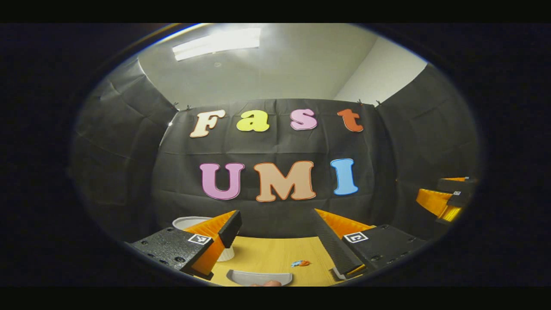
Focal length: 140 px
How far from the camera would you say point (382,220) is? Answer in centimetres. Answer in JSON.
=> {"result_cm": 45.6}
